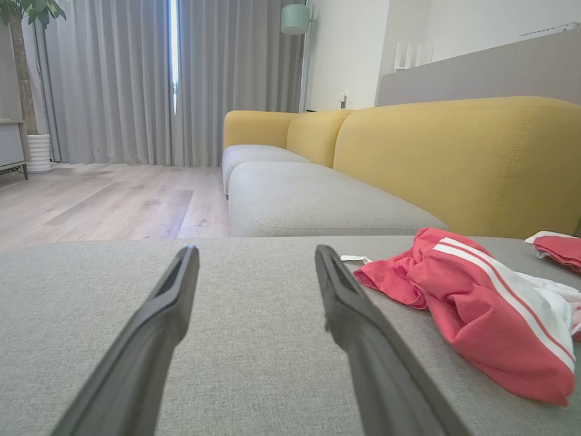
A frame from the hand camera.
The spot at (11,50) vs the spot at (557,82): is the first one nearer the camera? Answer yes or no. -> No
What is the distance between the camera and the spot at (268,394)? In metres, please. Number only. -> 0.21
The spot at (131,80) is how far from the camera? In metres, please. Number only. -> 3.19
